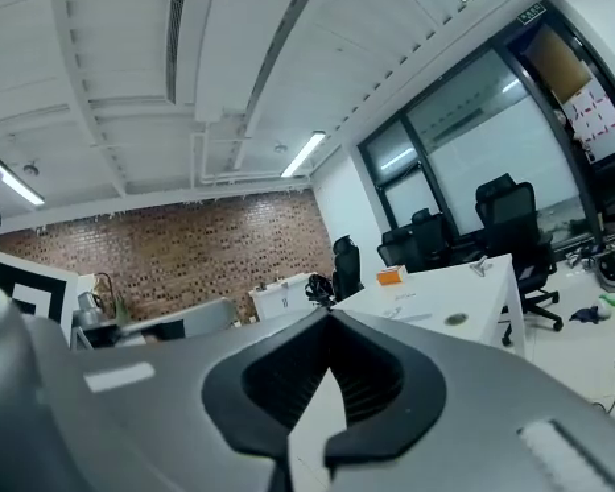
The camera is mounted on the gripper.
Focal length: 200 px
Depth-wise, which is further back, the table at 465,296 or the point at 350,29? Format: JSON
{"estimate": "point at 350,29"}
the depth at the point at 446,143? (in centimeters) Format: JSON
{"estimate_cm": 194}
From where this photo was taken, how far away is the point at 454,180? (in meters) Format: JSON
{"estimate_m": 2.02}
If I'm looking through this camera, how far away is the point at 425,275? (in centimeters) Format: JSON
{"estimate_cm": 93}
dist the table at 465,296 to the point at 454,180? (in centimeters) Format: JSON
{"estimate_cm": 225}
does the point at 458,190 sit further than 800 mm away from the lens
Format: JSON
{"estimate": true}
